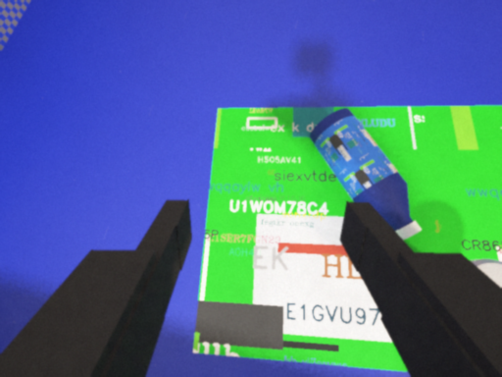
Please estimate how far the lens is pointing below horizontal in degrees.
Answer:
72°.
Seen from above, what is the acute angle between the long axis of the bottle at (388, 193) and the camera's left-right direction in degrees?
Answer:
62°.
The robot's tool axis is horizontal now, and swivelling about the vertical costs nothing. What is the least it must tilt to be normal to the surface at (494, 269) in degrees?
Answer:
90°.
